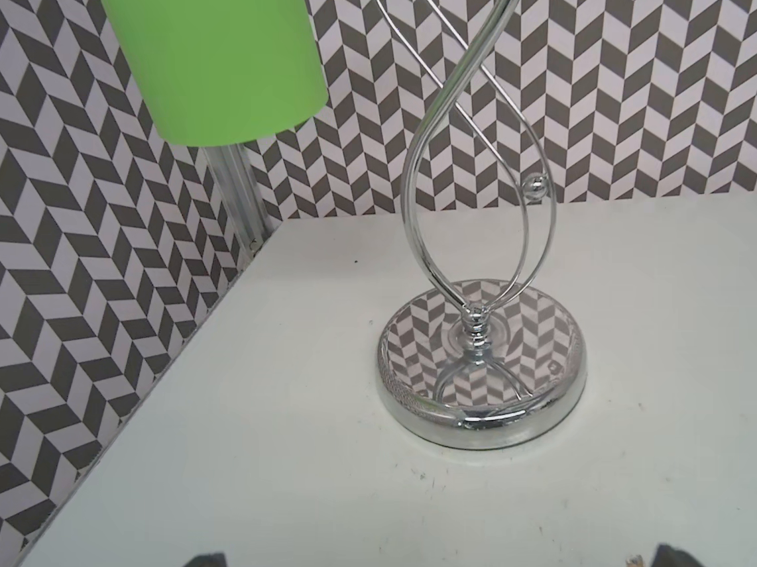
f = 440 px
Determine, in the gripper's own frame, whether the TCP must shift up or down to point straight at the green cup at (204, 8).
up
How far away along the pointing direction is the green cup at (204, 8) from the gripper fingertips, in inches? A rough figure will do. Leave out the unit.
5
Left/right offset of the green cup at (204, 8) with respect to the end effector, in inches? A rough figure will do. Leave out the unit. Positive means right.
-3
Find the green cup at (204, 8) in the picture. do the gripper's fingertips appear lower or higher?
lower
